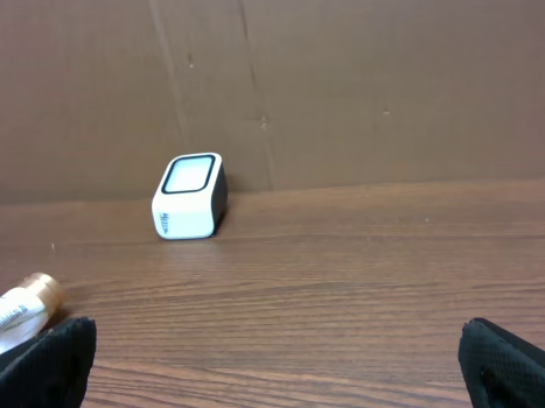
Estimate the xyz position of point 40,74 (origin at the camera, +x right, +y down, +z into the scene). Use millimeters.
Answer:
(-421, -236, 680)

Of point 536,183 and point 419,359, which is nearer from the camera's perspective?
point 419,359

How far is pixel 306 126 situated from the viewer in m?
0.605

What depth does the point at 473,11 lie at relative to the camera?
0.483 m

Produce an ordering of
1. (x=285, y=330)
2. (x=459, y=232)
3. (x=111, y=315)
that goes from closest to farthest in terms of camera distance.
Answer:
(x=285, y=330) → (x=111, y=315) → (x=459, y=232)

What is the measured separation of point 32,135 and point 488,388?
2.844 feet

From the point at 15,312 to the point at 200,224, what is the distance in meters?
0.233

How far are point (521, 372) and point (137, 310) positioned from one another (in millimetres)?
404

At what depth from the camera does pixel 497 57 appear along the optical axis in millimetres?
500

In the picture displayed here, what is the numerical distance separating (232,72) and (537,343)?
1.685 ft

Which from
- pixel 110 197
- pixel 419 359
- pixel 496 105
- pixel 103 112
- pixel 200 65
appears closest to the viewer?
pixel 419 359

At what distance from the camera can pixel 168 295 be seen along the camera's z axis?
43.2 cm

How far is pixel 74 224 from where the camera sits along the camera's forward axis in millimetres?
658

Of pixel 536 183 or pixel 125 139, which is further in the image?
pixel 125 139

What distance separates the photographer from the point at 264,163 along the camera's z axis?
652 millimetres

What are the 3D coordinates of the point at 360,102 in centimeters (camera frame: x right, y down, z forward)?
(13.2, -15.4, 56.8)

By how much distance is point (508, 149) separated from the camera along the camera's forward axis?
21.61 inches

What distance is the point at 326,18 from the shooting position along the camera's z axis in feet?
1.733

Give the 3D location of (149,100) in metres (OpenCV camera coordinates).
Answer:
(-0.211, -0.178, 0.650)

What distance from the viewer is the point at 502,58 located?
0.500 meters

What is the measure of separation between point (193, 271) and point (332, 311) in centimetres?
18.8

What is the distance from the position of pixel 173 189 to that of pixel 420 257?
34.3 centimetres

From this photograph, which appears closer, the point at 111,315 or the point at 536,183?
the point at 111,315
